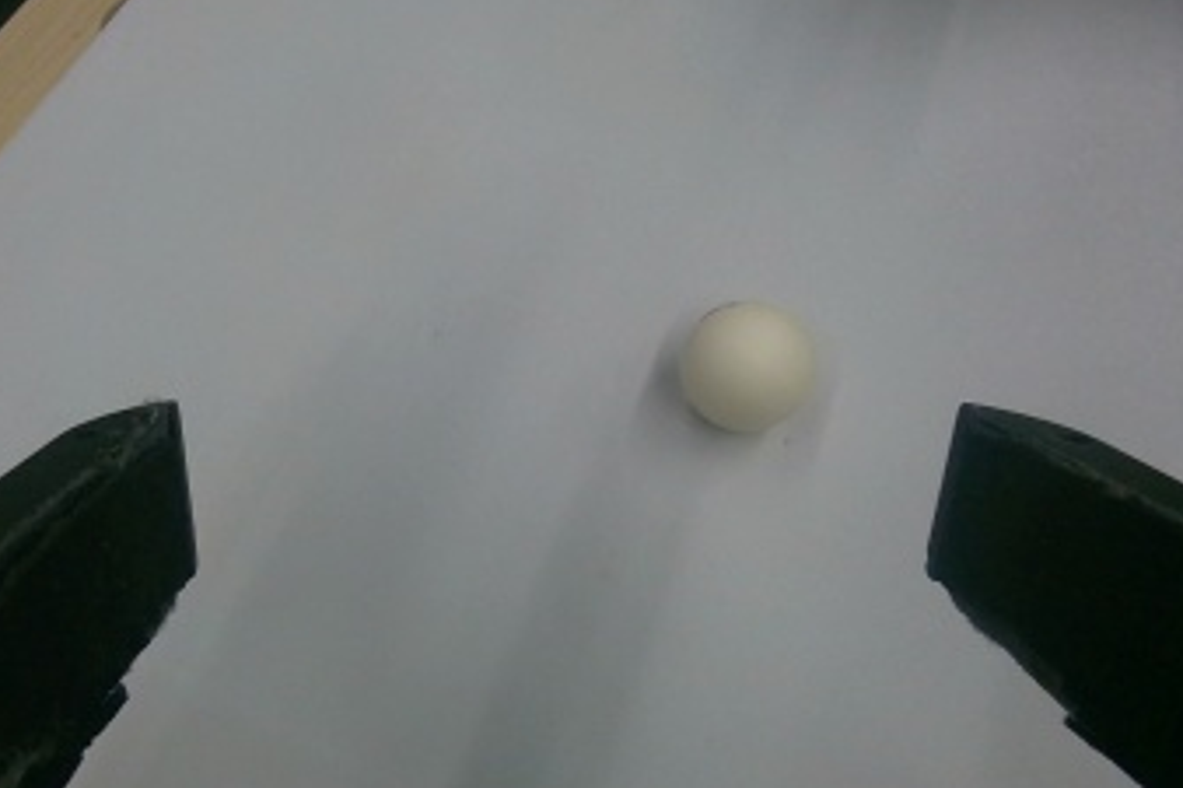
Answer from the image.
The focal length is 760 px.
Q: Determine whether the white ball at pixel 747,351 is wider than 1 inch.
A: yes
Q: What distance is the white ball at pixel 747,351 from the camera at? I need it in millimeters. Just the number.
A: 220
